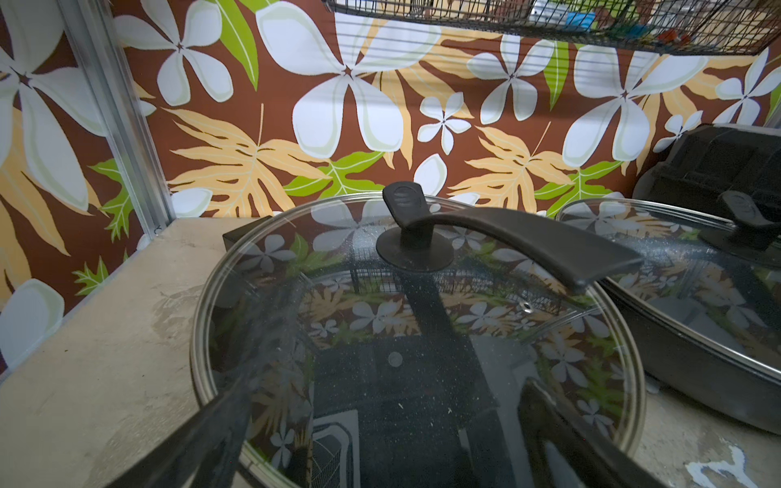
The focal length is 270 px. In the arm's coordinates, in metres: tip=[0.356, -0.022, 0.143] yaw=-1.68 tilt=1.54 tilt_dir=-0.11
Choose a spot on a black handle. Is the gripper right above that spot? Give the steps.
Black handle: at (579, 256)
Going straight down, the gripper lands: below the picture
Gap right in the picture ≈ 0.067 m
Gap up in the picture ≈ 0.024 m
Picture right, in the arm's axes = (cos(yaw), sin(yaw)) = (cos(-1.68), sin(-1.68)) = (-0.109, -0.994)
Picture up, in the arm's axes = (-sin(yaw), cos(yaw)) = (0.994, -0.109)
Move = gap right × picture right + gap up × picture up = 0.067 × (-0.109, -0.994) + 0.024 × (0.994, -0.109) = (0.017, -0.069) m
Goal = tip + move = (0.356, -0.022) + (0.017, -0.069) = (0.373, -0.091) m
Distance to move = √(0.017² + (-0.069)²) = 0.071 m
Lined up (within 0.02 m)? 0.071 ≥ 0.02, so no
